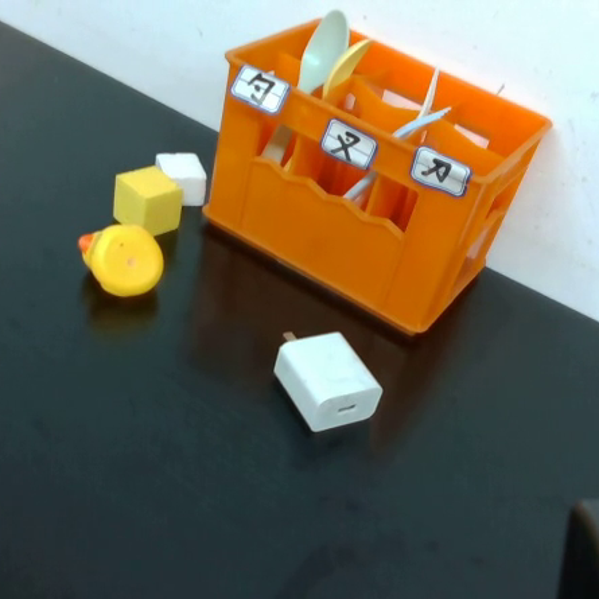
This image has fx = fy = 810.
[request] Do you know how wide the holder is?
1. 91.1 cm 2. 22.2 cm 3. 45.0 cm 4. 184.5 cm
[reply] 2
